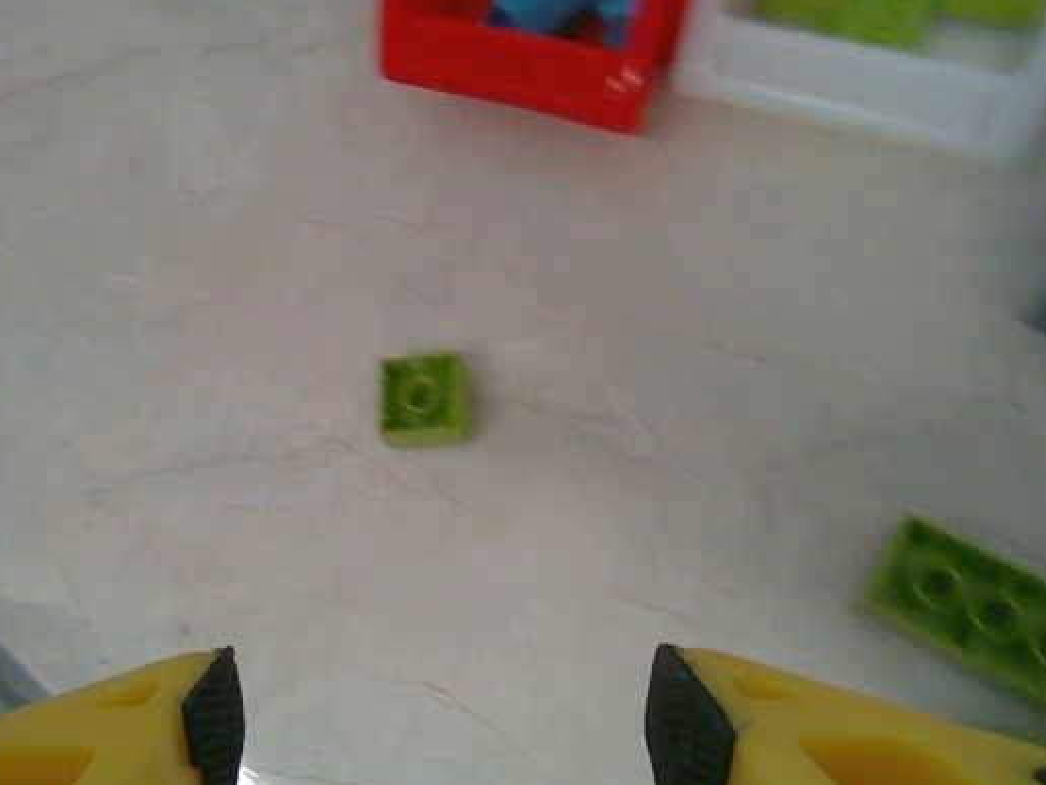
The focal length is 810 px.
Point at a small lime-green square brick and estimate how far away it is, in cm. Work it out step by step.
Location: (425, 397)
Endpoints: (426, 352), (426, 444)
Size in the image = 444 - 352 = 92 px
Actual size ≈ 3.5 cm
Distance = focal length × actual size / size in the image = 810 × 3.5 / 92 = 30.8 cm
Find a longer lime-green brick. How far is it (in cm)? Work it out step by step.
Location: (991, 616)
Endpoints: (975, 666), (1023, 569)
Size in the image = √((1023 - 975)² + (666 - 569)²) = 108 px
Actual size ≈ 3.2 cm
Distance = focal length × actual size / size in the image = 810 × 3.2 / 108 = 24.0 cm
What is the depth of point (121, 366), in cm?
37.3
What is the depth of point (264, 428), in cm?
34.1
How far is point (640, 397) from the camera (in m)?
0.30
